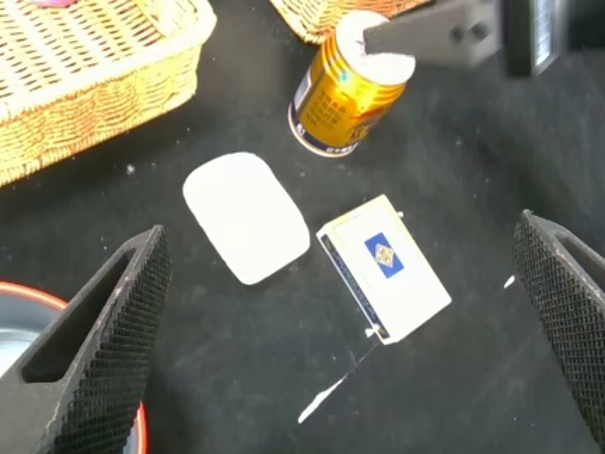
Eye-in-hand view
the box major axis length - 9.4 centimeters
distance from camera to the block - 30.1 centimeters
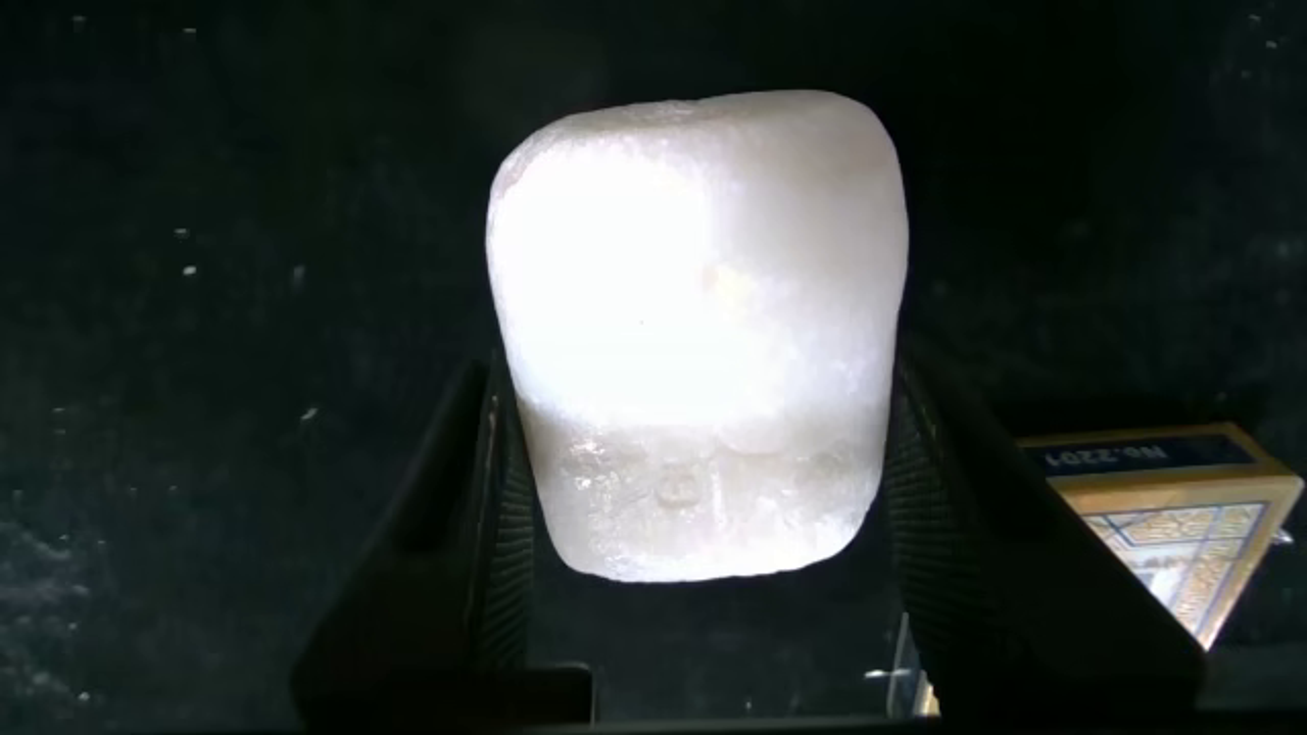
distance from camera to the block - 9.9 centimeters
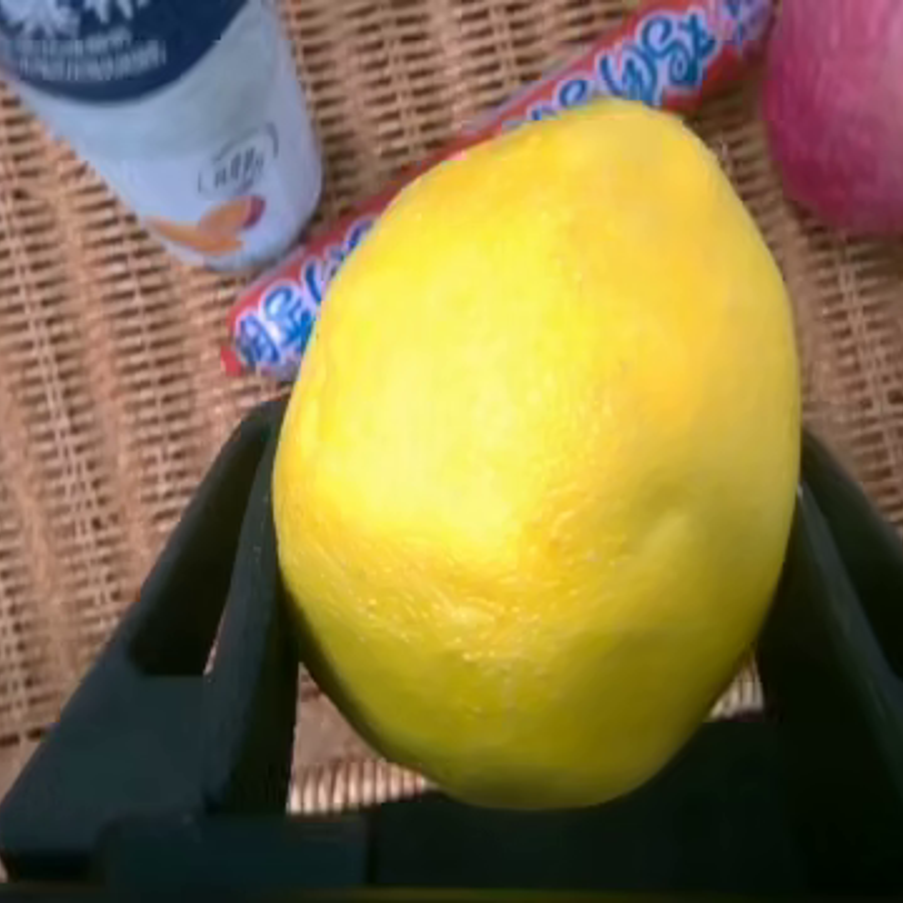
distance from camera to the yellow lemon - 7.8 centimeters
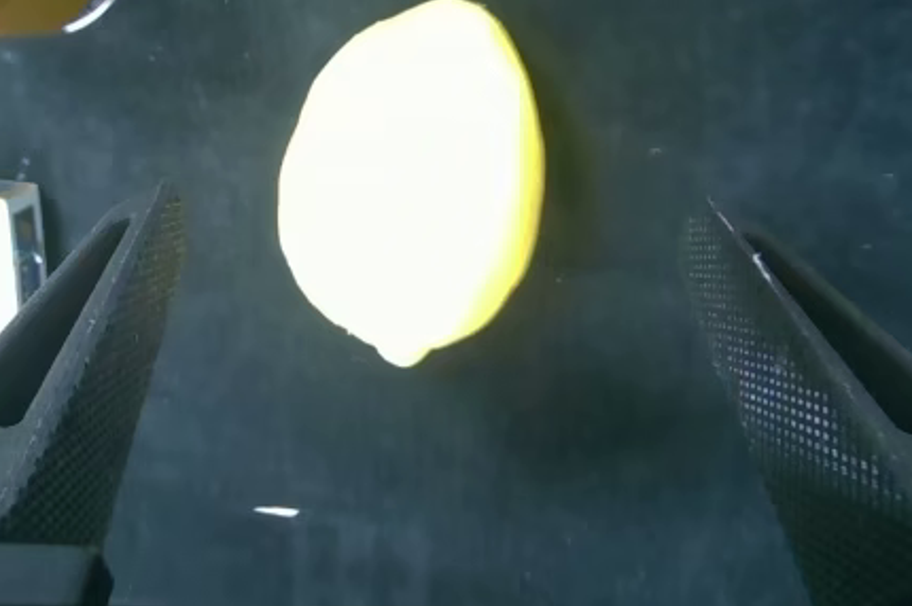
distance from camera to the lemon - 15.5 centimeters
